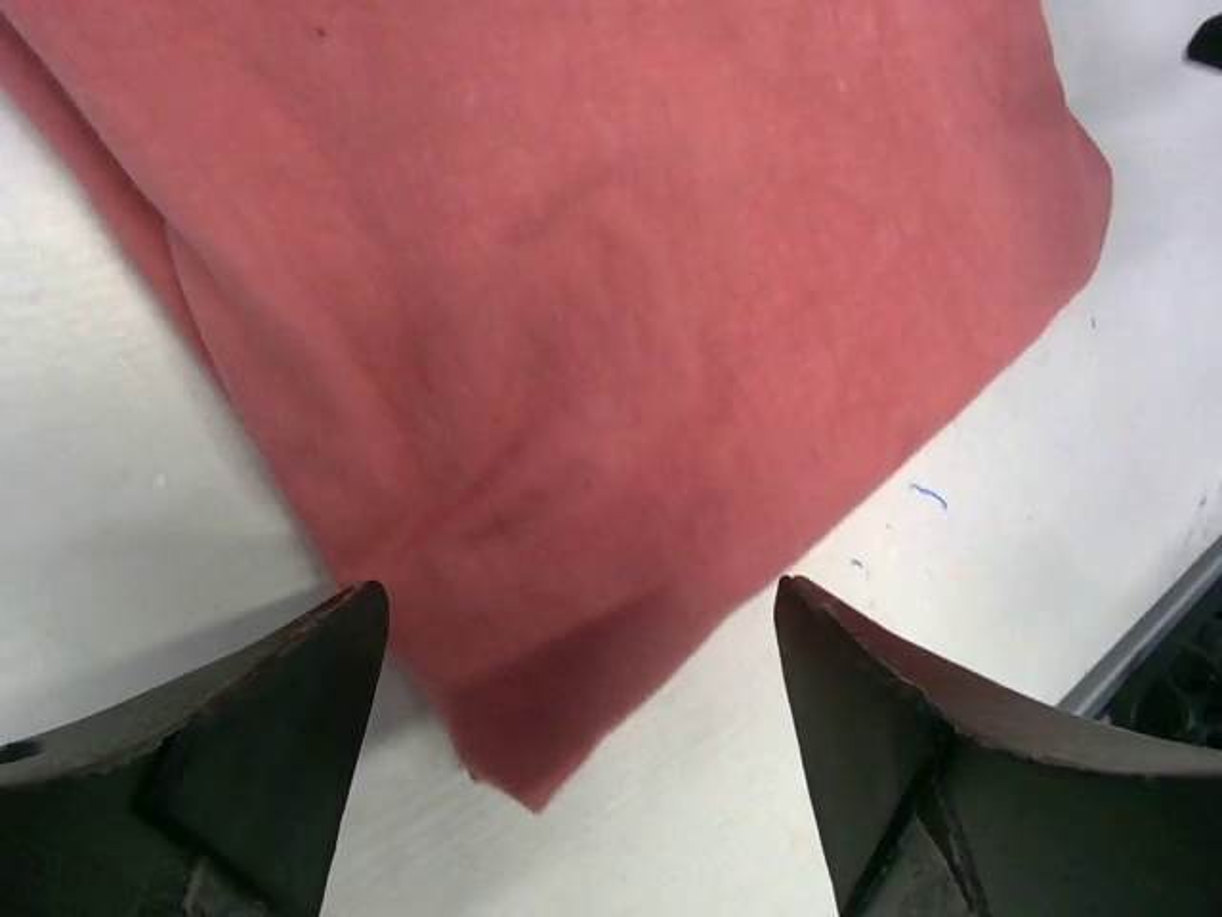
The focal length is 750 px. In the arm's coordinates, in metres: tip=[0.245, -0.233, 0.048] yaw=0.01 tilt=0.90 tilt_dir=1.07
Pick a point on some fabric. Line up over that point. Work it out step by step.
Fabric: at (575, 300)
Where the gripper would land: (513, 557)
Offset right in the image ≈ 0.019 m
Offset up in the image ≈ 0.061 m
Image right, in the arm's axes = (cos(yaw), sin(yaw)) = (cos(0.01), sin(0.01)) = (1.000, 0.010)
Image up, in the arm's axes = (-sin(yaw), cos(yaw)) = (-0.010, 1.000)
Move = offset right × image right + offset up × image up = 0.019 × (1.000, 0.010) + 0.061 × (-0.010, 1.000) = (0.018, 0.061) m
New position = tip + move = (0.245, -0.233) + (0.018, 0.061) = (0.263, -0.172) m
Length of the move = √(0.018² + 0.061²) = 0.064 m
Lined up to begin with (within 0.02 m)? 0.064 ≥ 0.02, so no
